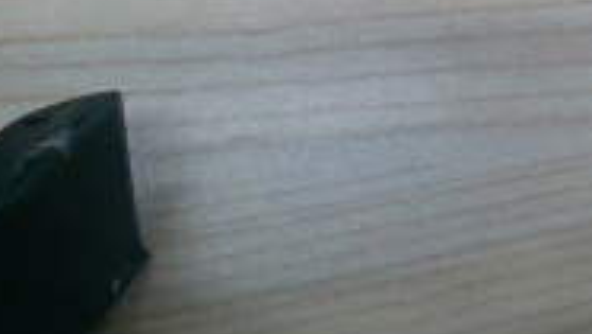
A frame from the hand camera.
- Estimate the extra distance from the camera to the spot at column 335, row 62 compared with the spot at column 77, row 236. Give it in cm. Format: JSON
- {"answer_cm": 3.0}
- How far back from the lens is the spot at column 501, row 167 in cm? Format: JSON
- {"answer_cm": 9.7}
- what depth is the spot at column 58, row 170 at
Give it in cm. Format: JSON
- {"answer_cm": 7.3}
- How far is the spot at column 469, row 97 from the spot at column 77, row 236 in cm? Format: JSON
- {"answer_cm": 5.8}
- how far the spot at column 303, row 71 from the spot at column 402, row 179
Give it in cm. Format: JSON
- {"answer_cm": 2.3}
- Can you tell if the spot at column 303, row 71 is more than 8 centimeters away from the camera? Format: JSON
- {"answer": true}
